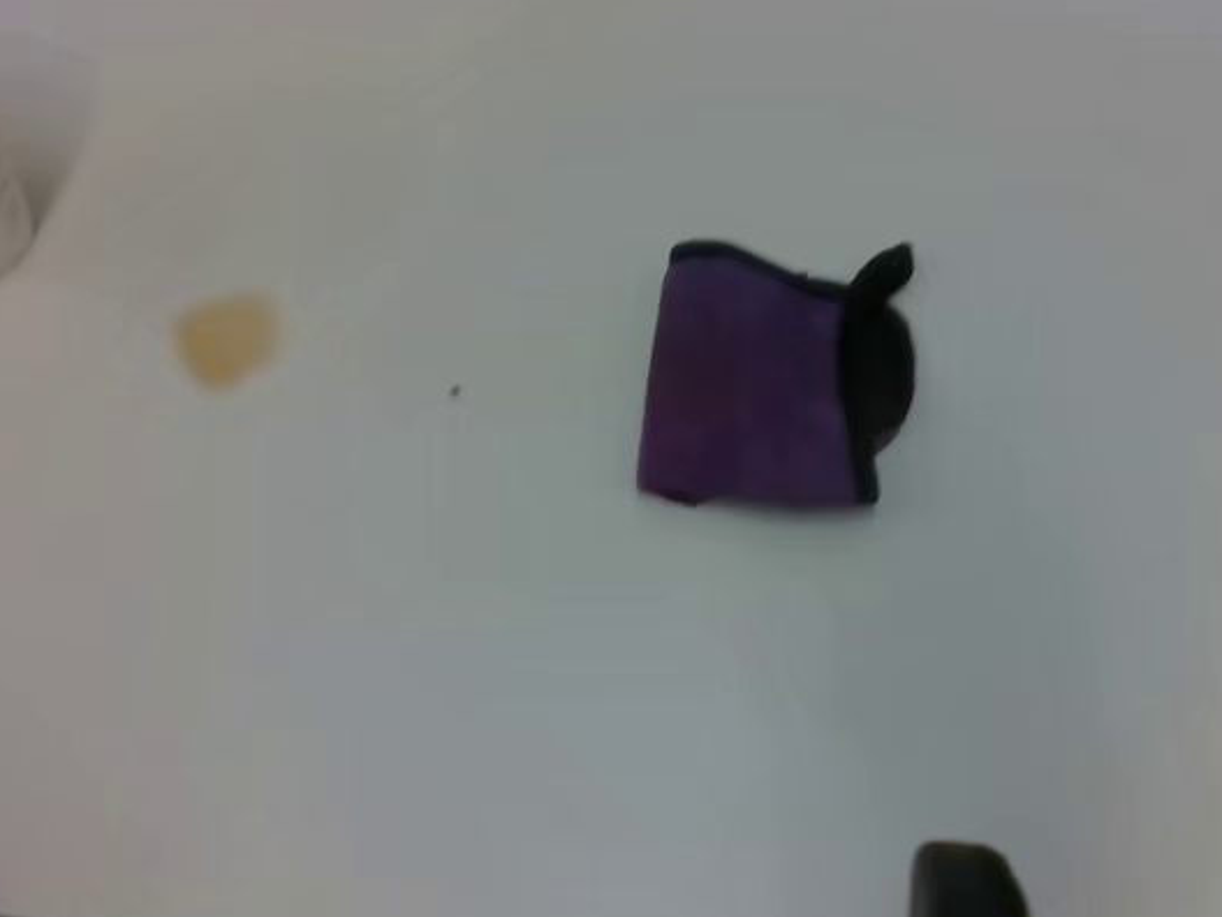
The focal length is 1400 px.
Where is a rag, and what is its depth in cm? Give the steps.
Position in the image: (753, 408)
Endpoints: (650, 374), (916, 378)
Size in the image = √((916 - 650)² + (378 - 374)²) = 266 px
Real size ≈ 11.4 cm
Distance = focal length × real size / size in the image = 1400 × 11.4 / 266 = 60.0 cm
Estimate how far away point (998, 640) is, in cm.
53.4
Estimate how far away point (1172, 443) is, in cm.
57.8
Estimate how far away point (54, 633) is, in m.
0.541
